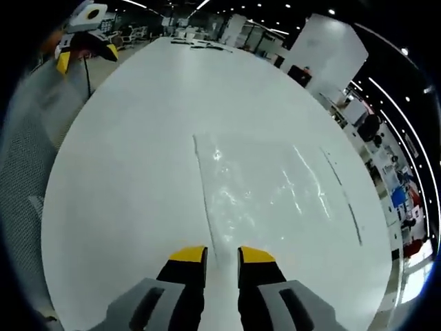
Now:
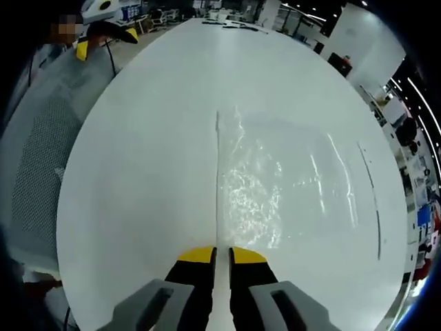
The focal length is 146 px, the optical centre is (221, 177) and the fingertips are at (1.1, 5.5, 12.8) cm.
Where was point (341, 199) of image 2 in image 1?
[314, 199]
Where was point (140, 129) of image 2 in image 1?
[121, 152]
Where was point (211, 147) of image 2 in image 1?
[193, 170]
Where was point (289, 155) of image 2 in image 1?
[261, 168]
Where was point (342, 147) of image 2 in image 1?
[308, 154]
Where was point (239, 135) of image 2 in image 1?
[217, 156]
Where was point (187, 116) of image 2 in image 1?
[165, 139]
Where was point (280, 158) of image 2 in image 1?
[255, 171]
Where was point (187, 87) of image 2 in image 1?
[161, 109]
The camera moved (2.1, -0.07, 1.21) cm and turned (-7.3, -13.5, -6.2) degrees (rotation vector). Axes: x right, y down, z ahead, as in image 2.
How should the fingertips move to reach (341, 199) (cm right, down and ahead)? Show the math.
Match in image 1: (314, 199)
Lens distortion: too large to triangulate
Depth by eye ~ 16.3 cm
Right of the camera ~ 18.2 cm
Down from the camera ~ 3.3 cm
Offset = (right, down, depth) - fingertips = (18.2, 3.3, 16.3) - (1.1, 5.5, 12.8) = (17.1, -2.2, 3.5) cm
Would closing now pinch that exact spot? no
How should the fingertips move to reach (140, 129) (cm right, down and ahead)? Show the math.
Match in image 1: (121, 152)
Lens distortion: too large to triangulate
Depth by eye ~ 15.7 cm
Right of the camera ~ -10.1 cm
Down from the camera ~ -6.0 cm
Offset = (right, down, depth) - fingertips = (-10.1, -6.0, 15.7) - (1.1, 5.5, 12.8) = (-11.2, -11.5, 2.9) cm
Would closing now pinch that exact spot? no
